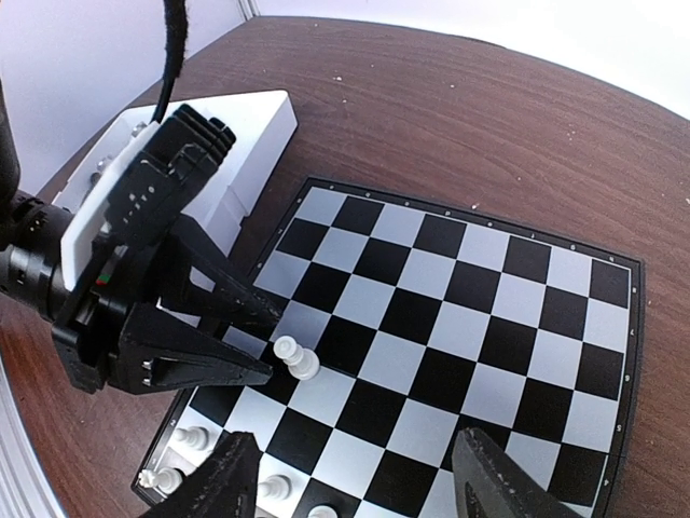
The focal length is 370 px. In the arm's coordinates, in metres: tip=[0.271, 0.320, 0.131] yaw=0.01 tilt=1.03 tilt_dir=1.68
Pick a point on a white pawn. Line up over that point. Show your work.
White pawn: at (303, 364)
Spot straight below the gripper: (390, 464)
Gap right in the picture ≈ -0.044 m
Gap up in the picture ≈ 0.056 m
Picture right, in the arm's axes = (cos(yaw), sin(yaw)) = (cos(0.01), sin(0.01)) = (1.000, 0.010)
Picture up, in the arm's axes = (-sin(yaw), cos(yaw)) = (-0.010, 1.000)
Move = gap right * picture right + gap up * picture up = -0.044 * (1.000, 0.010) + 0.056 * (-0.010, 1.000) = (-0.045, 0.056) m
Goal = tip + move = (0.271, 0.320) + (-0.045, 0.056) = (0.226, 0.376) m
Distance to move = sqrt((-0.045)^2 + 0.056^2) = 0.072 m
Lined up to begin with (within 0.02 m)? 0.072 >= 0.02, so no
